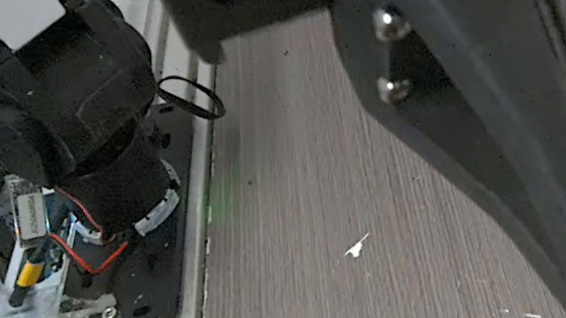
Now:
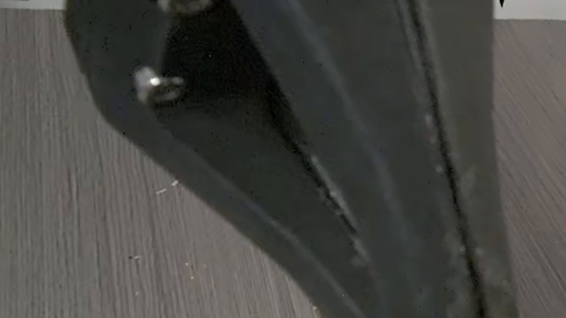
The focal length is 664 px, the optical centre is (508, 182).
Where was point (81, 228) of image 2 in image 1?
[375, 157]
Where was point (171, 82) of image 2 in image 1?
moved
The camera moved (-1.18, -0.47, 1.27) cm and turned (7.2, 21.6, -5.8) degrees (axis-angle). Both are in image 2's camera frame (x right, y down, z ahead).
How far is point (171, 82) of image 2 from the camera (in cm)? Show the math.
Same point in image 1: it moved, so can't triangulate
Estimated depth ≈ 9.8 cm
